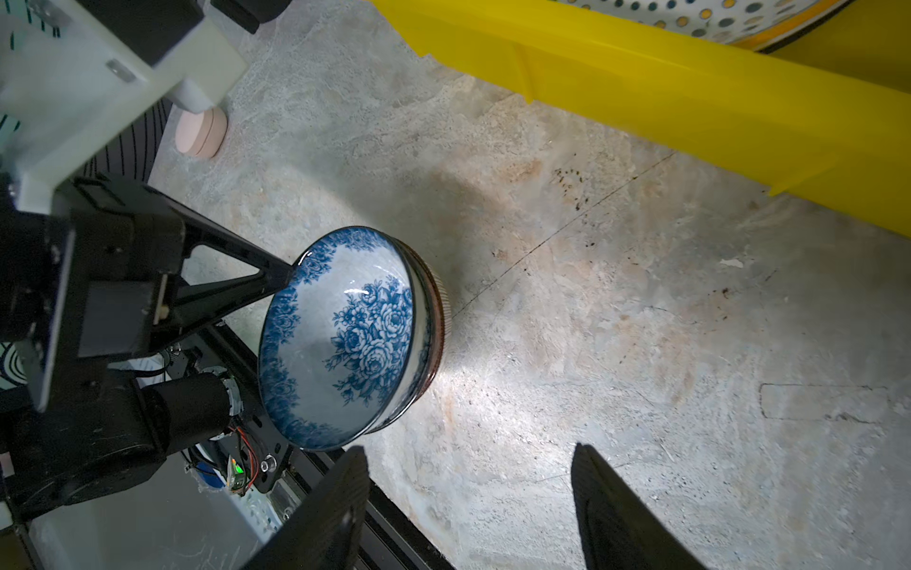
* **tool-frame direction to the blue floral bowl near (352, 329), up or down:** down
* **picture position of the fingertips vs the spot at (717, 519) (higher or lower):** higher
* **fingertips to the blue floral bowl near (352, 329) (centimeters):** 16
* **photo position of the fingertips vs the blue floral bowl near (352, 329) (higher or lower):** lower
